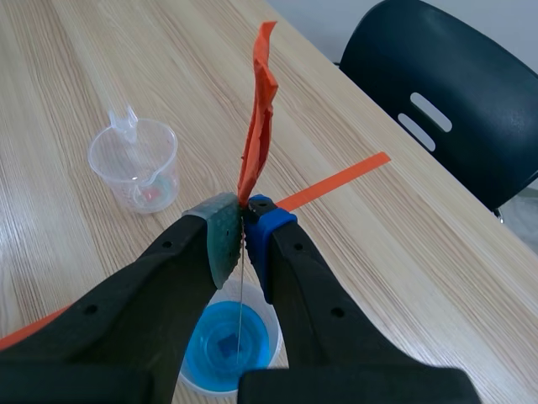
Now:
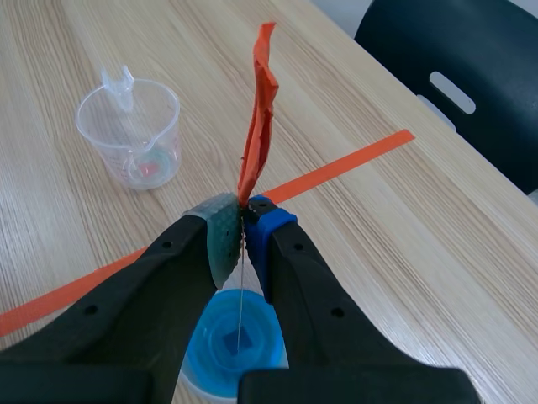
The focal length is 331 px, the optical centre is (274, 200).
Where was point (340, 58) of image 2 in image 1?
[324, 85]
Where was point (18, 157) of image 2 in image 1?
[36, 186]
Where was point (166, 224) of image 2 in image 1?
hidden
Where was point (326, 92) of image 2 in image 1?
[311, 118]
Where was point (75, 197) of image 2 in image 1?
[87, 221]
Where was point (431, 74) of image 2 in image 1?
[412, 94]
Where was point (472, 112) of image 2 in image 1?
[449, 130]
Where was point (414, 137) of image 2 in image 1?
[389, 159]
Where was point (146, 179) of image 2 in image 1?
[149, 203]
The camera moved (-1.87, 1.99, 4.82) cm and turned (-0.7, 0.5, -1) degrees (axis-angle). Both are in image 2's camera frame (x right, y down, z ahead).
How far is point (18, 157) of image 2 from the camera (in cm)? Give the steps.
Match in image 1: (36, 186)
Lens distortion: small
Corrected for the turn = (36, 186) rotated by (0.7, -0.5, 1) degrees = (32, 178)
Parallax in y = 178 - 157 = 21 px
Pixels from centre = 178 - 200 = -22 px
Depth = (focal length × move down - pixels from centre × move ahead) / parallax = (331 × 1.99 - (-22) × 4.82) / 21 = (658.69 - (-106.04)) / 21 = 764.73 / 21 = 36.4 cm
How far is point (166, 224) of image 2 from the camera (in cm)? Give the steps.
Match in image 1: hidden, so can't triangulate
Depth by eye ≈ 34.4 cm
